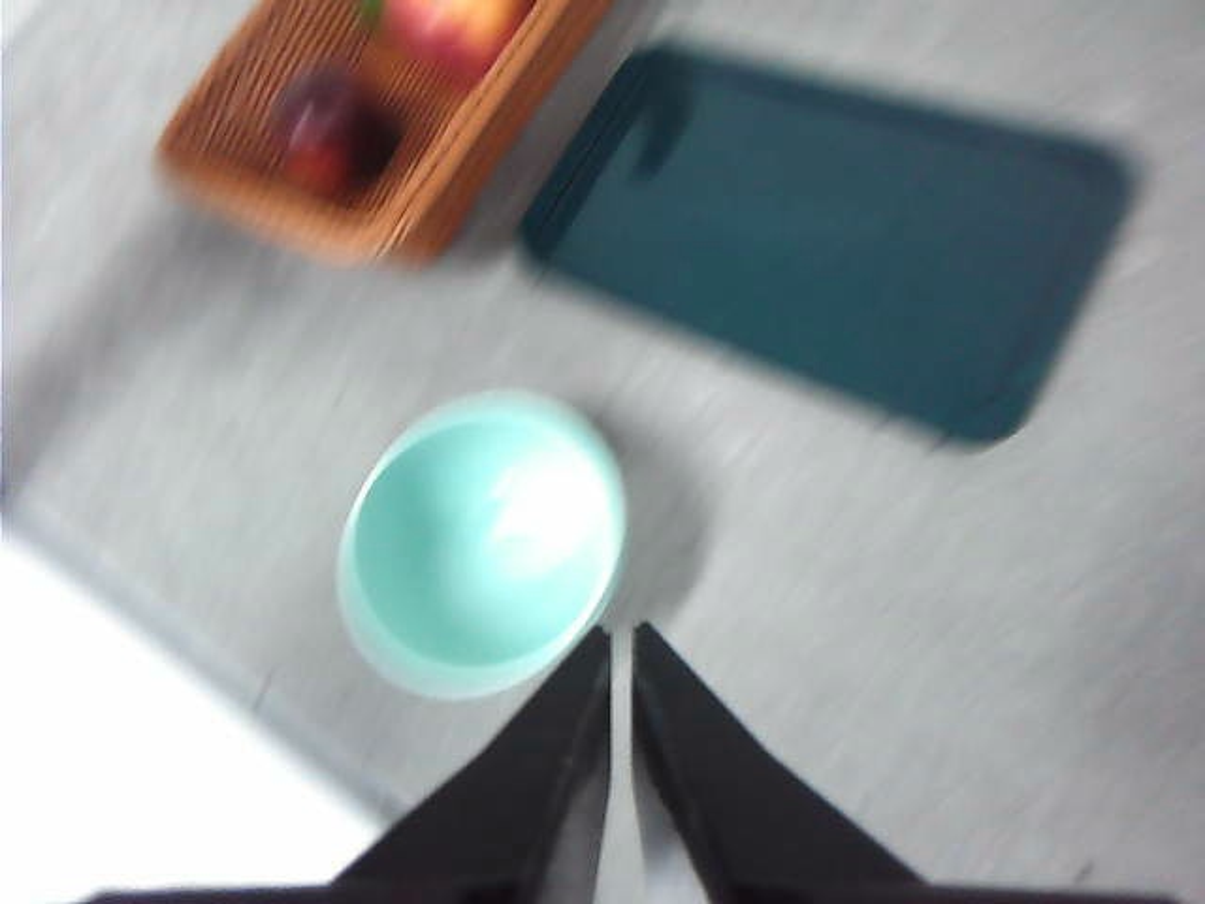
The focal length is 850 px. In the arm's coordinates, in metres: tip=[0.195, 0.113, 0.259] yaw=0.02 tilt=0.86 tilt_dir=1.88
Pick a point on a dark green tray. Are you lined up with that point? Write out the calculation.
Dark green tray: at (897, 253)
Going straight down, the gripper lands at: (809, 782)
Error right in the picture ≈ 0.063 m
Error up in the picture ≈ 0.226 m
Picture right, in the arm's axes = (cos(yaw), sin(yaw)) = (cos(0.02), sin(0.02)) = (1.000, 0.020)
Picture up, in the arm's axes = (-sin(yaw), cos(yaw)) = (-0.020, 1.000)
Move = error right * picture right + error up * picture up = 0.063 * (1.000, 0.020) + 0.226 * (-0.020, 1.000) = (0.058, 0.227) m
New position = tip + move = (0.195, 0.113) + (0.058, 0.227) = (0.253, 0.340) m
Distance to move = sqrt(0.058^2 + 0.227^2) = 0.234 m
Lined up (within 0.02 m)? 0.234 >= 0.02, so no
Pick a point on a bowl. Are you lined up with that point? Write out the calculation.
Bowl: at (486, 522)
Going straight down, the gripper lands at: (809, 782)
Error right in the picture ≈ -0.139 m
Error up in the picture ≈ 0.116 m
Picture right, in the arm's axes = (cos(yaw), sin(yaw)) = (cos(0.02), sin(0.02)) = (1.000, 0.020)
Picture up, in the arm's axes = (-sin(yaw), cos(yaw)) = (-0.020, 1.000)
Move = error right * picture right + error up * picture up = -0.139 * (1.000, 0.020) + 0.116 * (-0.020, 1.000) = (-0.141, 0.113) m
New position = tip + move = (0.195, 0.113) + (-0.141, 0.113) = (0.054, 0.226) m
Distance to move = sqrt((-0.141)^2 + 0.113^2) = 0.181 m
Lined up (within 0.02 m)? 0.181 >= 0.02, so no
